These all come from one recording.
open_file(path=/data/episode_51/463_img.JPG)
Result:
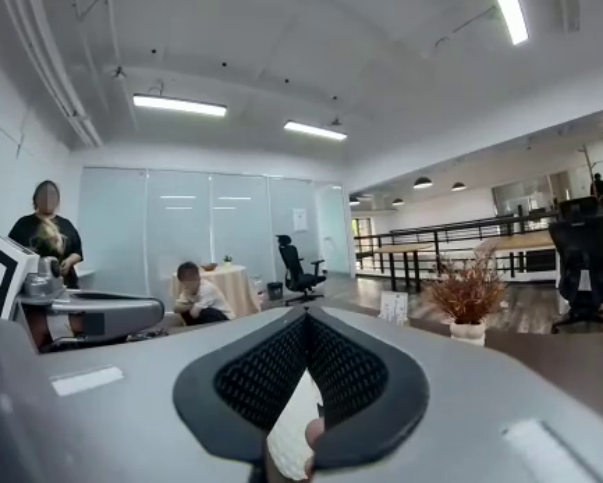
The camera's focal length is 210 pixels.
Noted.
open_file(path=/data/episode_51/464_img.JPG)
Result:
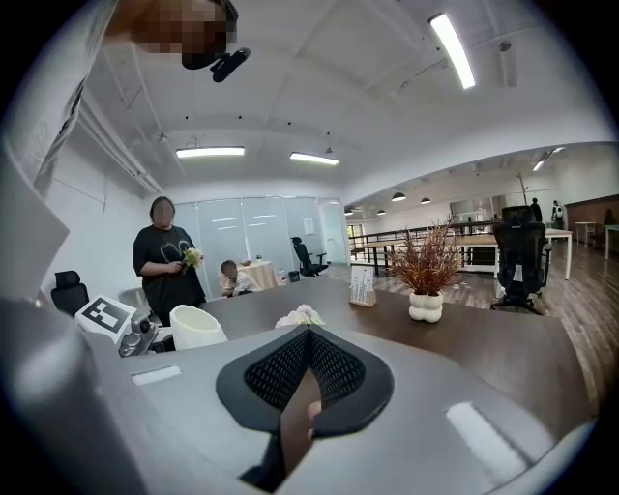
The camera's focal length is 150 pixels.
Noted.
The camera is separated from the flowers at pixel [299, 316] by 1.0 feet.
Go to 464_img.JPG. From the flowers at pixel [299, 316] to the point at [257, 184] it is 12.8 feet.
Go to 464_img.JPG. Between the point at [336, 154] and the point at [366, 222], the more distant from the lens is the point at [366, 222].
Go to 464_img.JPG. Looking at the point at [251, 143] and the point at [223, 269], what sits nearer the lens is the point at [223, 269].
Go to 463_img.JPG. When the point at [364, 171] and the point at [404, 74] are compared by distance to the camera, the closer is the point at [404, 74].
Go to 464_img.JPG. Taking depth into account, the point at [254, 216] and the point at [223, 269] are 6.0 feet apart.
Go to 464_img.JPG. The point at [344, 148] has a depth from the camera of 11.7 feet.
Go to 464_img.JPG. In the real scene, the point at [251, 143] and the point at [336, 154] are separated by 7.7 feet, point to point.
